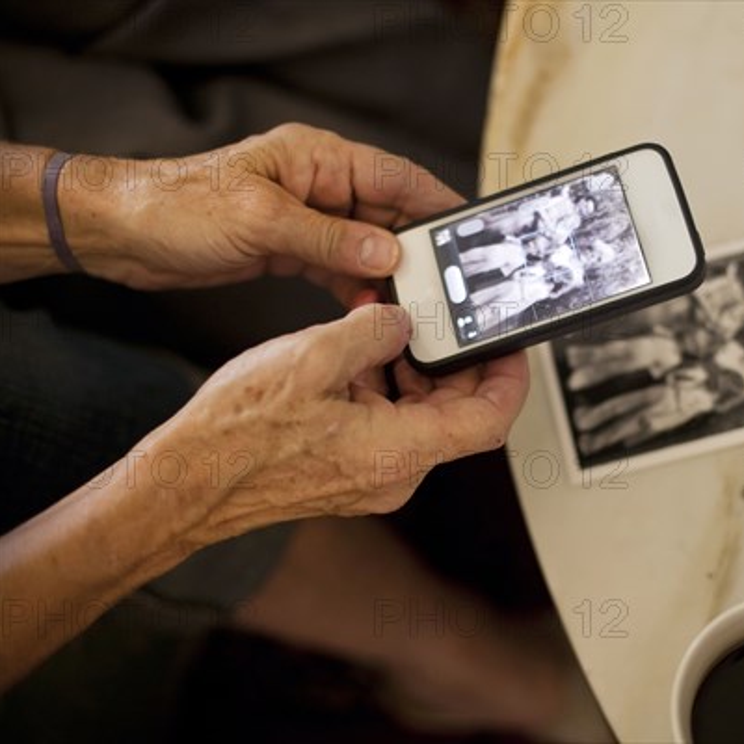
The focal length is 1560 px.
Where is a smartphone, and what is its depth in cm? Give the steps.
Pixel: (547, 259)
Endpoints: (410, 311), (685, 207)
Size in pixels = √((685 − 410)² + (311 − 207)²) = 294 px
True size ≈ 12.3 cm
Depth = focal length × true size / size in pixels = 1560 × 12.3 / 294 = 65.3 cm
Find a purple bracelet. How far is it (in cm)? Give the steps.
Pixel: (54, 212)
Endpoints: (53, 153), (69, 270)
Size in pixels = √((69 − 53)² + (270 − 153)²) = 118 px
True size ≈ 5.4 cm
Depth = focal length × true size / size in pixels = 1560 × 5.4 / 118 = 71.4 cm
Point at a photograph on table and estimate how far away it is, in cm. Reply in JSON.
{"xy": [707, 361], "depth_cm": 66.6}
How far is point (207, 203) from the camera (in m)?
0.683
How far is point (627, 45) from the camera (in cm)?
68.1
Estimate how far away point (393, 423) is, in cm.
64.3
